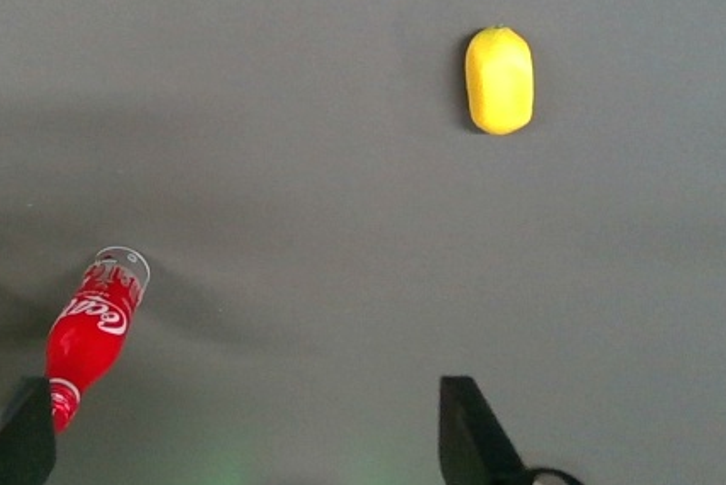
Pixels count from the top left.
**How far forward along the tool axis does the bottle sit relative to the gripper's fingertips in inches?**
11.7

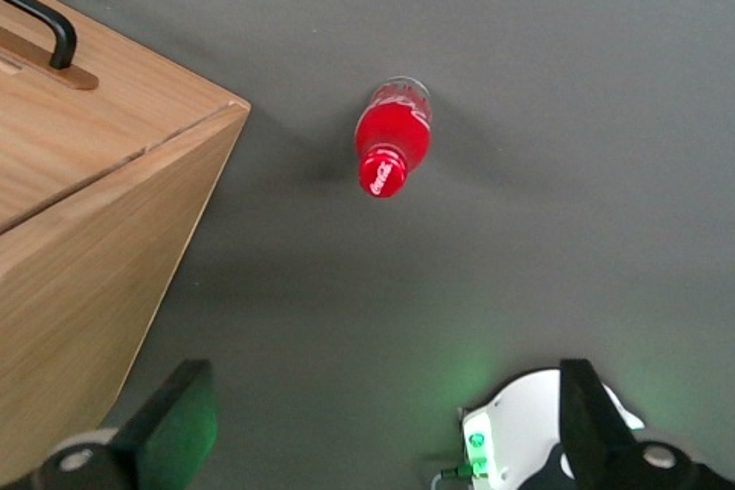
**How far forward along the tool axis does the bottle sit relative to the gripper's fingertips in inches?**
9.4

